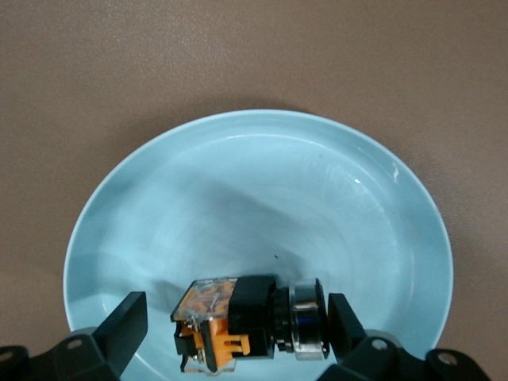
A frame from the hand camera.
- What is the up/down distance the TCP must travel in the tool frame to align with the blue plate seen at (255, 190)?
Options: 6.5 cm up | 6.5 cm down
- 6.5 cm up
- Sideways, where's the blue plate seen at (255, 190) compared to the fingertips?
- 1.0 cm to the right
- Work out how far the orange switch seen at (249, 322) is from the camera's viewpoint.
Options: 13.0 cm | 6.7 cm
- 13.0 cm
